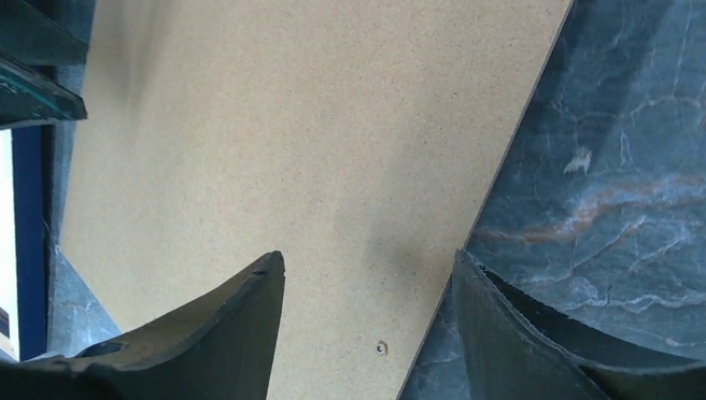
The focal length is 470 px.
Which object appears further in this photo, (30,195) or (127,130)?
(30,195)

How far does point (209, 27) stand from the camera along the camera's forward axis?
0.26m

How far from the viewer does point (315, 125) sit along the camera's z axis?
225mm

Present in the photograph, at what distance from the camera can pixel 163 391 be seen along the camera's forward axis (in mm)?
64

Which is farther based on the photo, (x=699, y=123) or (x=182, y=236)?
(x=182, y=236)

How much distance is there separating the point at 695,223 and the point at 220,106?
22.4 cm

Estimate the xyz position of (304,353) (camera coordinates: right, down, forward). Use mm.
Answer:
(-25, 78, 237)

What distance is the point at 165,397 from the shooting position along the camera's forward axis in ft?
0.21

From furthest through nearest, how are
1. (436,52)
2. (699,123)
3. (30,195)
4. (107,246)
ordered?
1. (30,195)
2. (107,246)
3. (436,52)
4. (699,123)

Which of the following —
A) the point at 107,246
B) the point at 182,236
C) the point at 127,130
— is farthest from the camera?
the point at 107,246

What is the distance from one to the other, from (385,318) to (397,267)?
0.03 metres

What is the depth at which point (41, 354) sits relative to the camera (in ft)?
1.26

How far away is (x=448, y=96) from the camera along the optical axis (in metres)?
0.19

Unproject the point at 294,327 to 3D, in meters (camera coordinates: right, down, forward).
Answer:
(-0.030, 0.066, 0.239)

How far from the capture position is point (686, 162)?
0.15 m

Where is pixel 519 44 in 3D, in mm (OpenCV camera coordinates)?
(63, -58, 173)

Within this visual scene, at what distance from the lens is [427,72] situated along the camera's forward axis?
192mm

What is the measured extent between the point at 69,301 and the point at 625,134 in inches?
15.23

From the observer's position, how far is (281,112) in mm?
236

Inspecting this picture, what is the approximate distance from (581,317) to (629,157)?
6.1cm

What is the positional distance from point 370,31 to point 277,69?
0.181 ft

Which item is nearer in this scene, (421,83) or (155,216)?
(421,83)

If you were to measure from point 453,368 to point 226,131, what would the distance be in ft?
0.55
